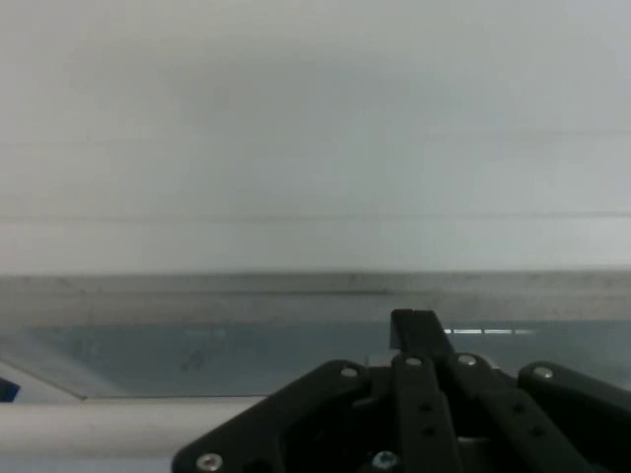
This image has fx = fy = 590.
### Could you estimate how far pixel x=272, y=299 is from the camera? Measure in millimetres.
215 mm

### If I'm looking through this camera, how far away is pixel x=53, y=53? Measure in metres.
0.235 m

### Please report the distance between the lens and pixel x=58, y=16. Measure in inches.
9.5 in

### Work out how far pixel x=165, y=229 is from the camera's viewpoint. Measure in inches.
8.1 in

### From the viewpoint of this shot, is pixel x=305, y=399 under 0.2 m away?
yes

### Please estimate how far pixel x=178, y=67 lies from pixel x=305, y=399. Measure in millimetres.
155 mm

